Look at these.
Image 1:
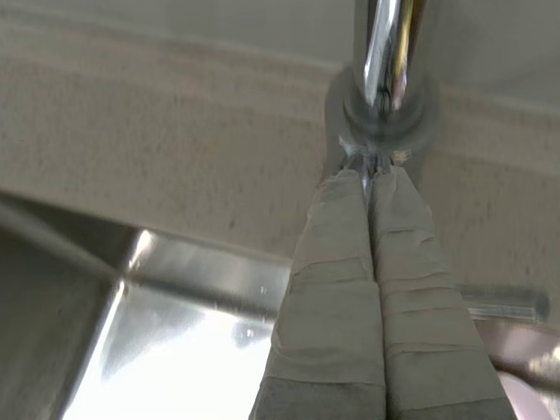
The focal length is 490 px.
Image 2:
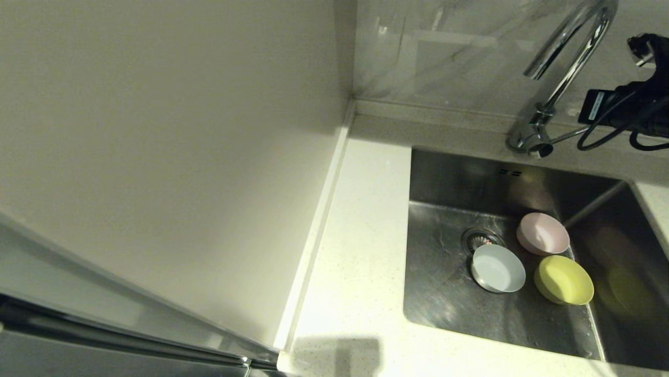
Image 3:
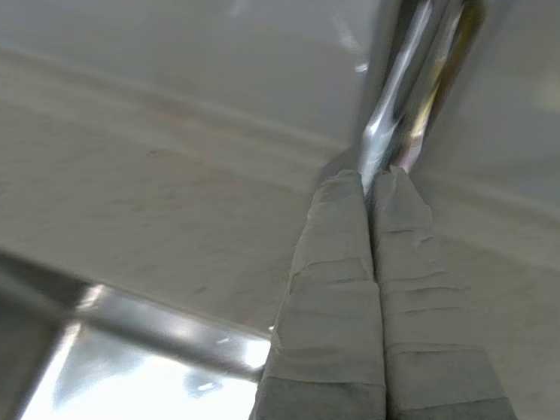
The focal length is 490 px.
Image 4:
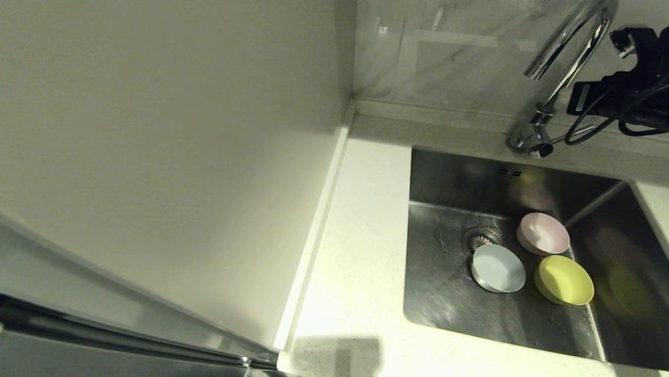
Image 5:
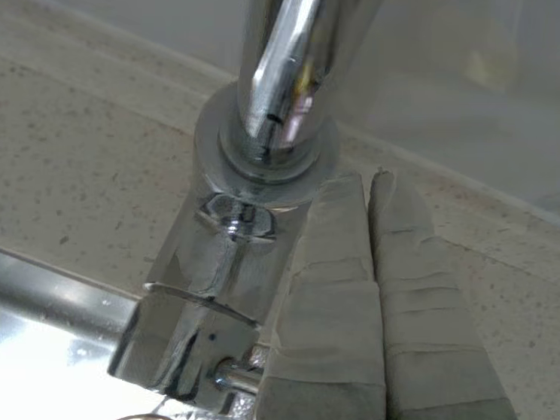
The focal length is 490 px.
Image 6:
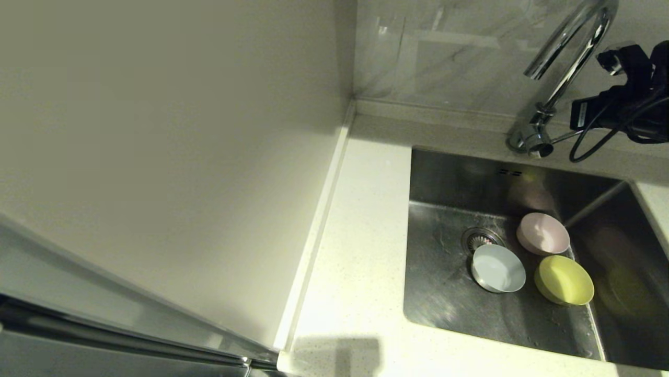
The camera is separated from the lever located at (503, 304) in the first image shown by 26.0 cm.
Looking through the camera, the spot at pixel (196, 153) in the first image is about 32.2 cm away.
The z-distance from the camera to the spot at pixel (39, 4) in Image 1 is 30.8 cm.
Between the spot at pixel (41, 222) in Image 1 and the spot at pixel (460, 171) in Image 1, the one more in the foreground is the spot at pixel (460, 171) in Image 1.
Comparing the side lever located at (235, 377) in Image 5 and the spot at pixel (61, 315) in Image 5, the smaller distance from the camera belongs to the side lever located at (235, 377) in Image 5.
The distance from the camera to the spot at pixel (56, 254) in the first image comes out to 42.7 cm.
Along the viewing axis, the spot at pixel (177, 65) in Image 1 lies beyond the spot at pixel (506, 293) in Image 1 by 5.0 cm.
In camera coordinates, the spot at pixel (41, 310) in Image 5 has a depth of 42.8 cm.
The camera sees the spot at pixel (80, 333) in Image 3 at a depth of 48.2 cm.
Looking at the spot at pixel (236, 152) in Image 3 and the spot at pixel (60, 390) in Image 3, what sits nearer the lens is the spot at pixel (236, 152) in Image 3.
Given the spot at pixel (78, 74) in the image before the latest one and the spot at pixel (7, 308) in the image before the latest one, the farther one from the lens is the spot at pixel (7, 308) in the image before the latest one.
